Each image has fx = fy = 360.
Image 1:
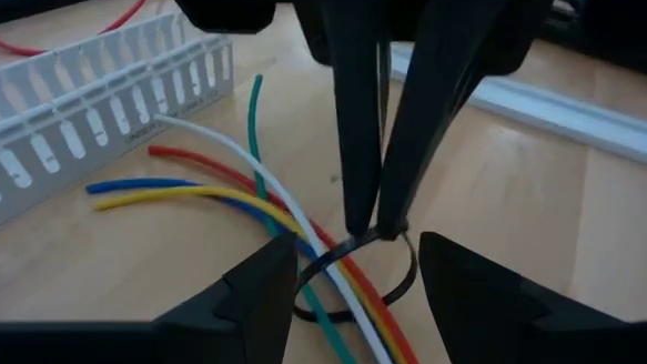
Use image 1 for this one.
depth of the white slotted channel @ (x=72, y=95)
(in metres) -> roughly 0.185 m
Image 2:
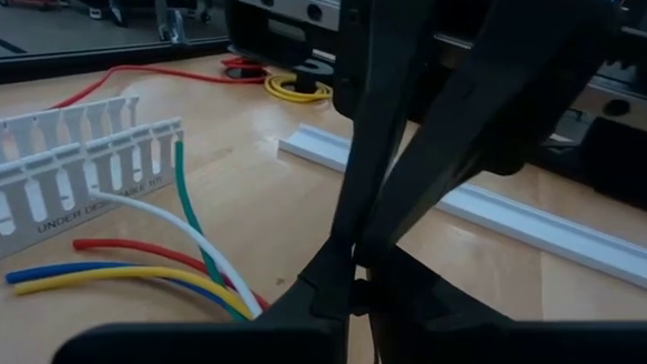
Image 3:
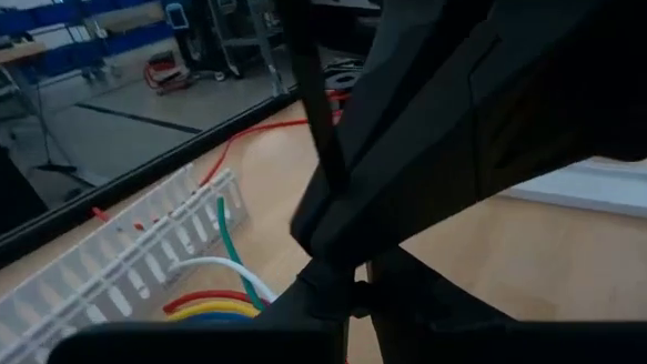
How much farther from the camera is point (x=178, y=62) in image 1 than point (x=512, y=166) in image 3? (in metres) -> 0.159 m
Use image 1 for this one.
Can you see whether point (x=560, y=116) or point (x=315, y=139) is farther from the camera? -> point (x=560, y=116)
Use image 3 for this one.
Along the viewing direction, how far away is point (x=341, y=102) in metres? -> roughly 0.486 m
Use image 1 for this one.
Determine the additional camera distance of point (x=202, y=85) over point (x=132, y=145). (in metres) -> roughly 0.035 m
